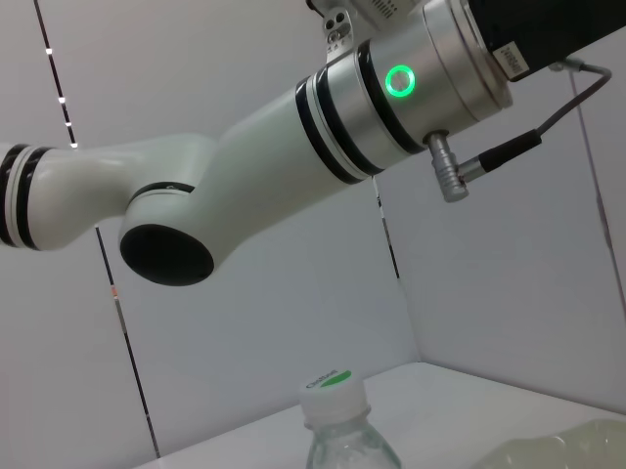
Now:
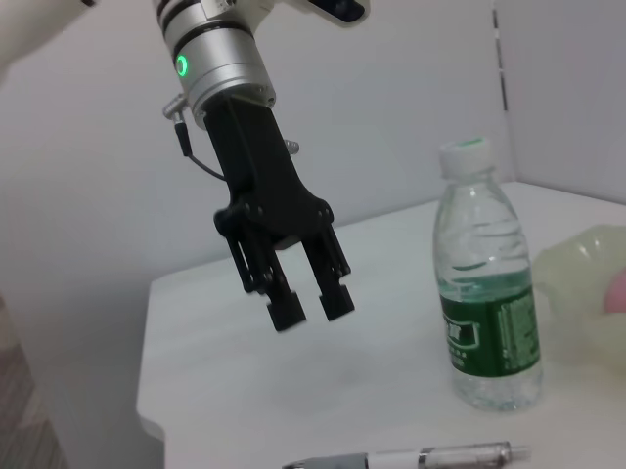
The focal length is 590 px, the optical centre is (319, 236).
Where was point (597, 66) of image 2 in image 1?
[483, 247]
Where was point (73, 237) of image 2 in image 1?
out of view
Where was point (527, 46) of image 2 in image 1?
[414, 226]
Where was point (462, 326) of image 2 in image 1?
out of view
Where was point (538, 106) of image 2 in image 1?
[432, 284]
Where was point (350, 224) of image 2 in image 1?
[243, 425]
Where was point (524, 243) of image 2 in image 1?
out of view
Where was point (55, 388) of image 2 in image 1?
out of view
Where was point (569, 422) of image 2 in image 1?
out of view
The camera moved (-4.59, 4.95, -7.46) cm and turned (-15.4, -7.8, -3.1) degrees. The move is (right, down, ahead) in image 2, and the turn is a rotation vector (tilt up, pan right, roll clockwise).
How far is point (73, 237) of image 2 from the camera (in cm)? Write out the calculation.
Same point in image 1: out of view, so can't triangulate
Depth by eye ~ 85.4 cm
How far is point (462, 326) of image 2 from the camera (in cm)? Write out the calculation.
Same point in image 1: out of view, so can't triangulate
Depth by eye ~ 38.2 cm
